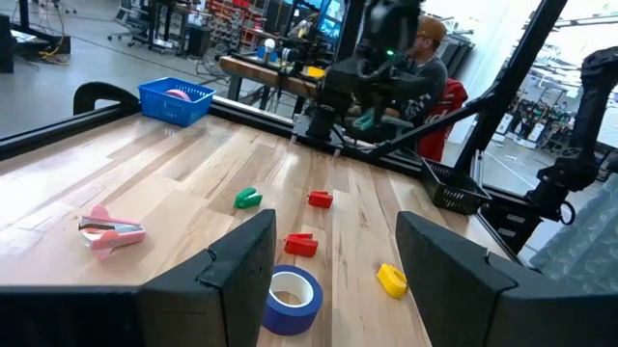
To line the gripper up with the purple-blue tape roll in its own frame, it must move 15.5 centimetres down.
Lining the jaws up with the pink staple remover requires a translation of 20.8 centimetres to the left and 10.0 centimetres down.
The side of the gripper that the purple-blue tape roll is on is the left.
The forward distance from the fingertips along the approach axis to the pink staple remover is 16.9 centimetres.
